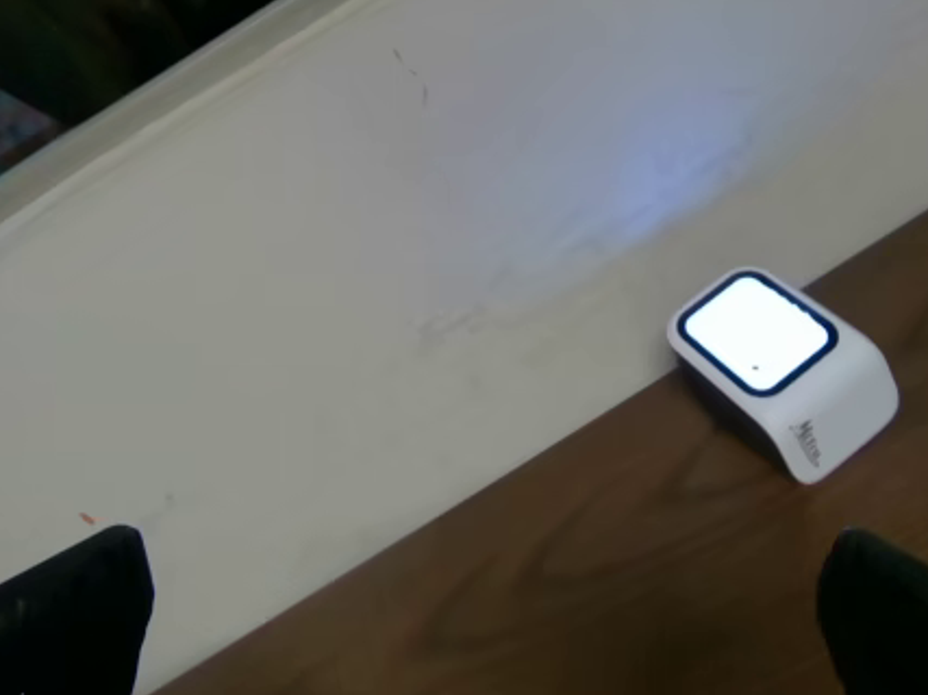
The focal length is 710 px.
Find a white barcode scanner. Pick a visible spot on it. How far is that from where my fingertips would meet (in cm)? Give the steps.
Where the fingertips would meet: pixel (471, 567), depth ≈ 9.5 cm
White barcode scanner: pixel (785, 368), depth ≈ 43.3 cm
Ahead = object depth − fingertip depth = 43.3 − 9.5 = 33.8 cm
Right of the fingertips ≈ 19.0 cm
Down from the fingertips ≈ -0.2 cm
Total distance = √(ahead² + right² + down²) = √(33.8² + 19.0² + (-0.2)²) = 38.8 cm
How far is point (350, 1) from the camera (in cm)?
40.3
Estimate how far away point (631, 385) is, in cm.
57.1
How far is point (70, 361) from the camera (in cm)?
44.5
